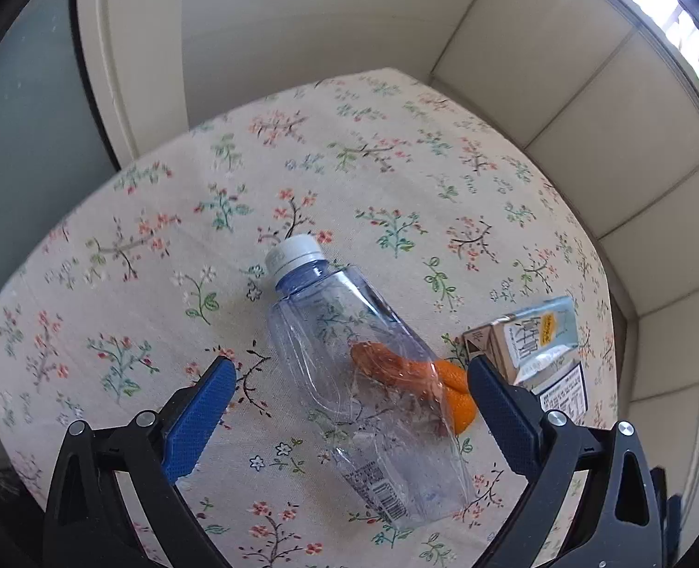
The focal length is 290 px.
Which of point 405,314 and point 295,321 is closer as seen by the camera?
point 295,321

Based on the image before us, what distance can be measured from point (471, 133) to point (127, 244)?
0.362 meters

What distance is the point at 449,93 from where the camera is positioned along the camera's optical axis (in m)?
0.751

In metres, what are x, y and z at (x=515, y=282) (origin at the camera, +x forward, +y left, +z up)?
(0.228, -0.150, 0.001)

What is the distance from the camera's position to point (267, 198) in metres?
0.193

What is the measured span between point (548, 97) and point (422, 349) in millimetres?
856

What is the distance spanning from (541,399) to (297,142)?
0.965 ft

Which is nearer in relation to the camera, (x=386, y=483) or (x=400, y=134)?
(x=386, y=483)

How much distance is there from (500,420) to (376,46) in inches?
26.44

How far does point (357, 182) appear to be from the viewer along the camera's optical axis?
0.220 metres

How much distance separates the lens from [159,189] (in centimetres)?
17.0

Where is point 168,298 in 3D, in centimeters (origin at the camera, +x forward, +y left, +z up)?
(15.1, 11.2, -0.9)

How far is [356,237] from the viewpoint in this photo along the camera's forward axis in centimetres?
20.2

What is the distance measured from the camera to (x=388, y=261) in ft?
0.665

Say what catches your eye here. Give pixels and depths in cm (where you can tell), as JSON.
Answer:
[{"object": "floral tablecloth", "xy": [168, 219], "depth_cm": 16.6}, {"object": "light-blue drink carton", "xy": [534, 344], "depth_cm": 18.8}, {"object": "clear plastic bottle", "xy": [353, 372]}]

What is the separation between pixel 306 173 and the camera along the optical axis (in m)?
0.211

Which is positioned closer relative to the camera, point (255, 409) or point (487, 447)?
point (255, 409)

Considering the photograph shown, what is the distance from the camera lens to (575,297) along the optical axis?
25.3cm
